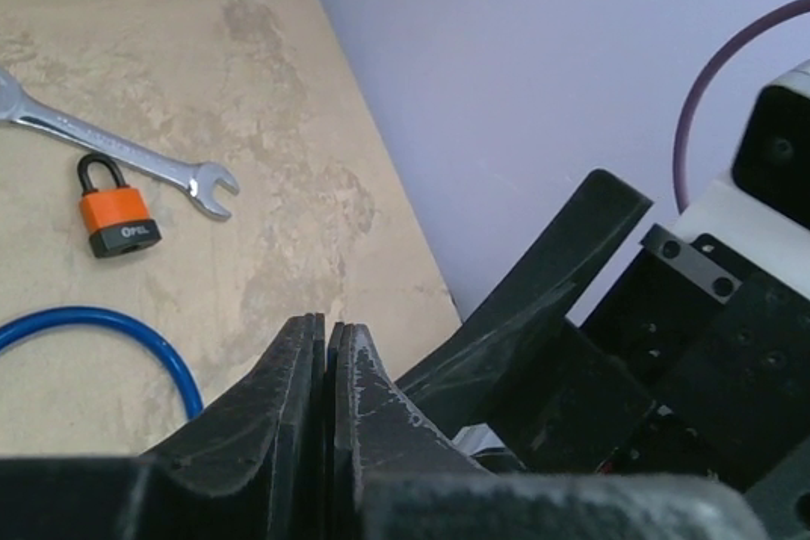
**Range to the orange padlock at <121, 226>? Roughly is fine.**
43cm

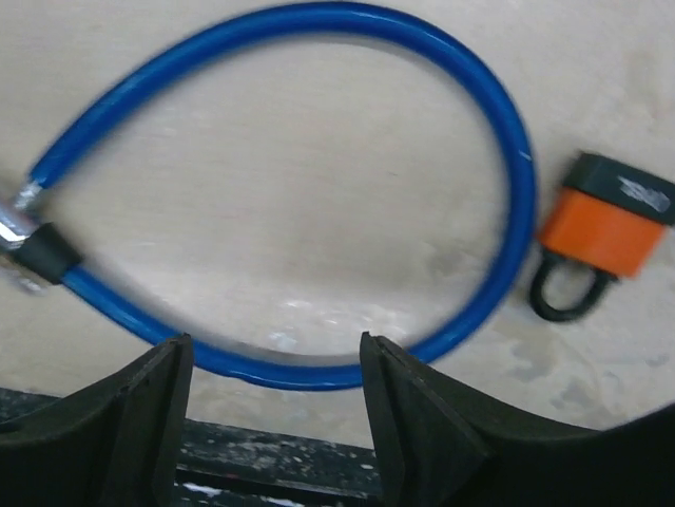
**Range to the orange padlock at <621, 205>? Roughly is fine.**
18cm

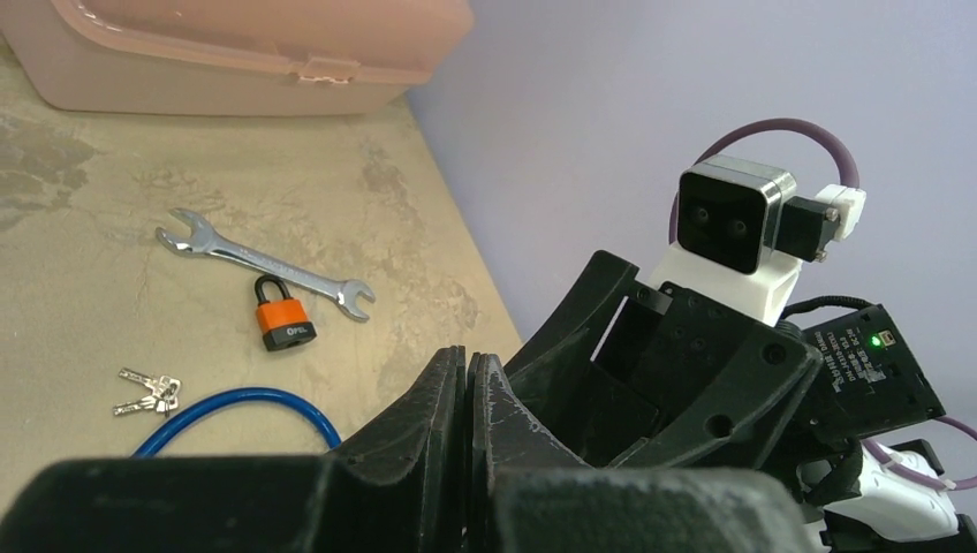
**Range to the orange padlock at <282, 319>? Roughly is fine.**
45cm

